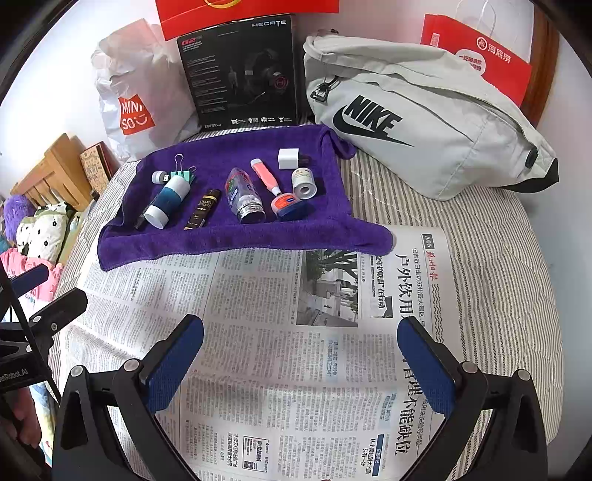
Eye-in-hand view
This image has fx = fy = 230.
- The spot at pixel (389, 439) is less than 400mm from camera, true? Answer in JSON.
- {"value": true}
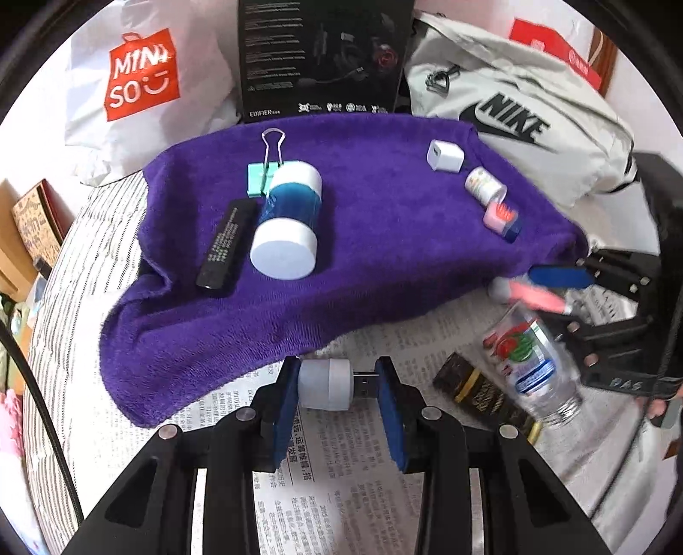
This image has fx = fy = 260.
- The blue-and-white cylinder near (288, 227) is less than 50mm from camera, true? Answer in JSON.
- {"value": false}
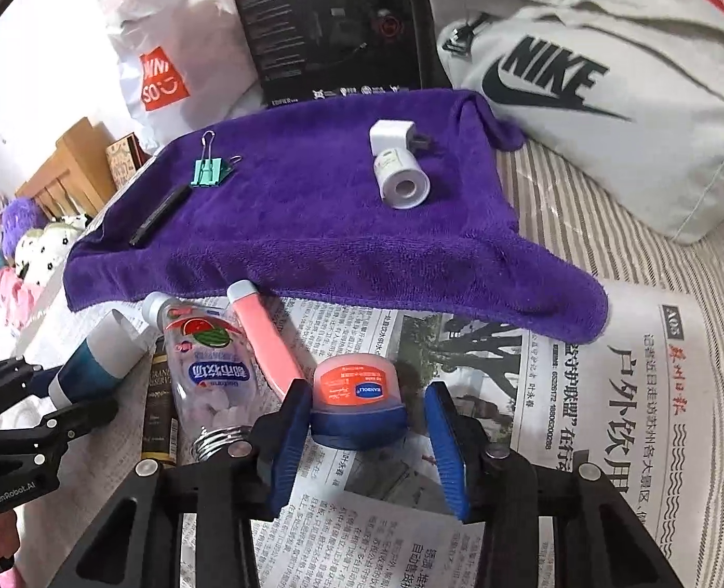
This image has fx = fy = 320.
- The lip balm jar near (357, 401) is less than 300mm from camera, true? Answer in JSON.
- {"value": true}
